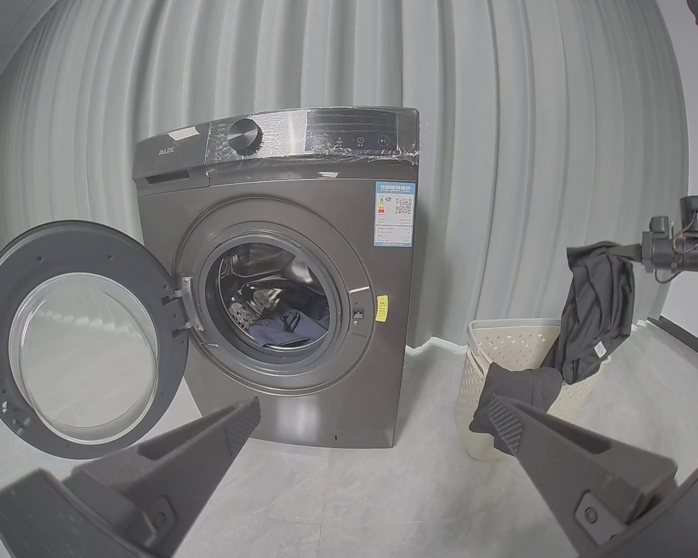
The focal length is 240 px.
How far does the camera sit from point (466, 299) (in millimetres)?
1015

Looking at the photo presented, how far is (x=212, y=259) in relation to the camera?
1.496 feet

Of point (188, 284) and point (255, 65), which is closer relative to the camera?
point (188, 284)

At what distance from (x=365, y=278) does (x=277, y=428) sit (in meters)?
0.51

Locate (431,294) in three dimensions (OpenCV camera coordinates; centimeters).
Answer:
(35.9, 6.9, 101.8)

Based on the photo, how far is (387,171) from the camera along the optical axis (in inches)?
14.65

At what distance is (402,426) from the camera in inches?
27.47

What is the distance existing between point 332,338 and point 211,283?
297 mm

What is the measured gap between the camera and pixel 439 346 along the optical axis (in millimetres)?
1113

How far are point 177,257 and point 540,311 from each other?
4.831ft

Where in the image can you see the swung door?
[70,340]

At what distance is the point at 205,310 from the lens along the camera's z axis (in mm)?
502

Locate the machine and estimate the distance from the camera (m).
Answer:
(295, 283), 0.780 m

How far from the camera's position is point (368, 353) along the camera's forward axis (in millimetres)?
495

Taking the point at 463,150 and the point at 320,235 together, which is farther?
the point at 463,150

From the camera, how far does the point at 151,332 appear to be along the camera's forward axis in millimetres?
413

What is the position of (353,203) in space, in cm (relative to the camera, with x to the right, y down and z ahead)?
(0.6, -12.6, 39.5)

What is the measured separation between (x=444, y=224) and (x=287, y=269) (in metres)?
0.66
